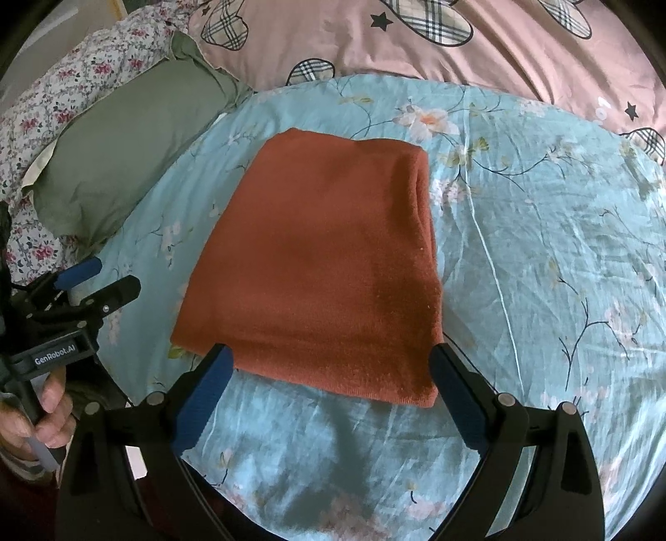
The depth of point (472, 181) is 27.5 cm.
The depth of point (186, 401) is 6.9 cm.
The depth of point (123, 184) is 39.4 cm.
The depth of point (465, 260) is 22.1 cm.
The depth of point (344, 495) is 13.3 cm.
The depth of point (175, 86) is 42.2 cm.
